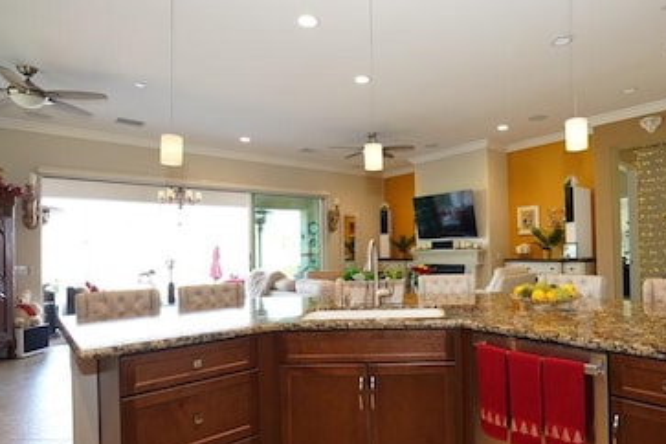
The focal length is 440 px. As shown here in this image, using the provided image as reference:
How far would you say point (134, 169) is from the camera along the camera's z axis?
25.1ft

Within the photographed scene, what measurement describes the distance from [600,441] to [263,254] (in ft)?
25.8

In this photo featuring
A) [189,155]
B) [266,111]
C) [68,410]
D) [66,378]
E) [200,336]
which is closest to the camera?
[200,336]

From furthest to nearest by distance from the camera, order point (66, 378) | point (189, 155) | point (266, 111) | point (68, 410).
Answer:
point (189, 155), point (266, 111), point (66, 378), point (68, 410)

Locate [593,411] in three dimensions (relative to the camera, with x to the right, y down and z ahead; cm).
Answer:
(101, 73, 151)

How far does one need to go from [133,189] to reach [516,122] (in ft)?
20.1

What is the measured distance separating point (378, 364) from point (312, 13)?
2703 millimetres

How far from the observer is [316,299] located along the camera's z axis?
314 centimetres

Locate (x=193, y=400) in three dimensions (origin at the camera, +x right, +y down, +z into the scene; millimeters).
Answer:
(-580, 794, 2047)

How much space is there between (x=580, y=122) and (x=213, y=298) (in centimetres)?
287

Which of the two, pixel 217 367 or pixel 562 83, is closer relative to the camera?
pixel 217 367

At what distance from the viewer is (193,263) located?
9084 mm

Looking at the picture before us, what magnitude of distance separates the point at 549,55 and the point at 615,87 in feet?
4.36

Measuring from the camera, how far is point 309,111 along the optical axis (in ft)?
19.9

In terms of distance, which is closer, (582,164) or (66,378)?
(66,378)

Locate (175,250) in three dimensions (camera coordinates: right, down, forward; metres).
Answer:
(-2.76, 0.57, 8.82)

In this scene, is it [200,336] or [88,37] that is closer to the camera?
[200,336]

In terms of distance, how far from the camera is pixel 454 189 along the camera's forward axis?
787 cm

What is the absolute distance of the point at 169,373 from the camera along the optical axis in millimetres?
2001

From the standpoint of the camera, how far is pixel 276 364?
7.42 feet

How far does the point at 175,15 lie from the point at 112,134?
13.7 ft

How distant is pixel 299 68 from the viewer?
4.66m

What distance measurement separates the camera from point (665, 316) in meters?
1.85
